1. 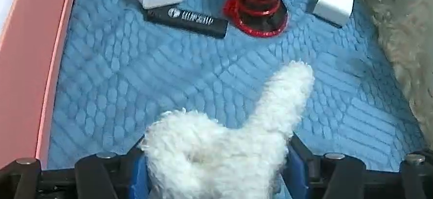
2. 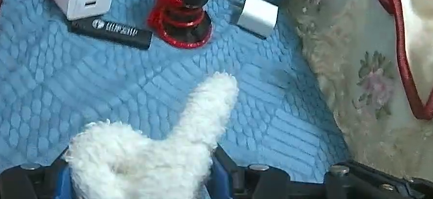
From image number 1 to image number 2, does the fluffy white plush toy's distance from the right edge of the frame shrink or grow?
grow
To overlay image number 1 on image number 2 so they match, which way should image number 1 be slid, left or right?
left
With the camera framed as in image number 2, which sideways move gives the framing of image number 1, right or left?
left
